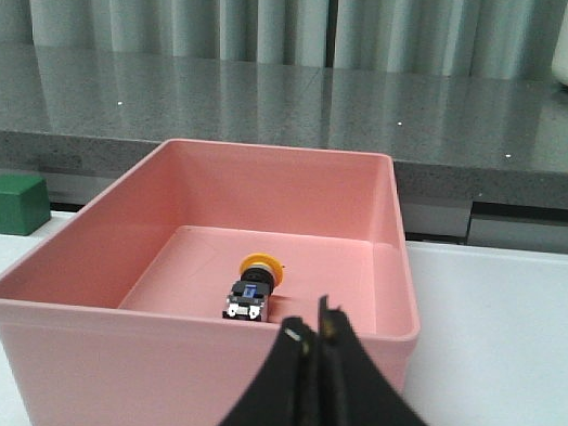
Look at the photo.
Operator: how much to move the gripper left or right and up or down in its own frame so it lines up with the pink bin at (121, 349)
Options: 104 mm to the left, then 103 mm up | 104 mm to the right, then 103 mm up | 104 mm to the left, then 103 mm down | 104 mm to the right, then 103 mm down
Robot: 104 mm to the left, then 103 mm down
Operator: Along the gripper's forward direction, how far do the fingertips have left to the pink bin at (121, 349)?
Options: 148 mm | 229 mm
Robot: 148 mm
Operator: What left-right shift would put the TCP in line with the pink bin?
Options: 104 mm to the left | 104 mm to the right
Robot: 104 mm to the left
